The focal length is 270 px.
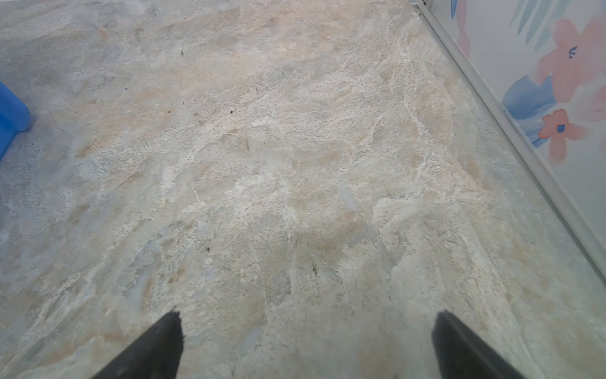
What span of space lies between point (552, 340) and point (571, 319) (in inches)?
0.83

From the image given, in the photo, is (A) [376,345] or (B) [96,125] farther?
(B) [96,125]

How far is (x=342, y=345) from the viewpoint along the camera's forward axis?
0.167 m

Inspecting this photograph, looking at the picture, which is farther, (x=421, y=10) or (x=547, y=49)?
(x=421, y=10)

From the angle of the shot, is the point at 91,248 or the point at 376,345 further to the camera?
the point at 91,248

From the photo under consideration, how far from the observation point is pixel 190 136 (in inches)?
9.82

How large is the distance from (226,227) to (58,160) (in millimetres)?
169

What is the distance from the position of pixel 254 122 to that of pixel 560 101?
1.013ft

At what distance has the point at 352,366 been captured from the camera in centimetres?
16.2

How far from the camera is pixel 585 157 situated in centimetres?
24.5

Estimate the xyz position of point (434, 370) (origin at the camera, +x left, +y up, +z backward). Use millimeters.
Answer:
(-77, -98, -160)

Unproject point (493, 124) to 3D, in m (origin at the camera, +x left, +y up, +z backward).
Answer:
(-0.183, 0.059, -0.248)

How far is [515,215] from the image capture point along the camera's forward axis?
20.4 cm

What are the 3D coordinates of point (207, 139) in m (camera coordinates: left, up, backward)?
(0.088, 0.044, -0.247)

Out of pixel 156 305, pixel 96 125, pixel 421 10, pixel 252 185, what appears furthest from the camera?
pixel 421 10

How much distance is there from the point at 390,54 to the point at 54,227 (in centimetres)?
35.3

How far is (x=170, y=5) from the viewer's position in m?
0.365

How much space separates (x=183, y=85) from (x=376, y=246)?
24.8cm

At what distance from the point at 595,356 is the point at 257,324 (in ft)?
0.672

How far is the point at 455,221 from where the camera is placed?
20.3 cm

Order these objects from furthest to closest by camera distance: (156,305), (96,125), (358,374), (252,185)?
(96,125) → (252,185) → (156,305) → (358,374)

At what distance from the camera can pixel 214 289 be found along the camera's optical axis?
18.5cm

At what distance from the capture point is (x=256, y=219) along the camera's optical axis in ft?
0.683
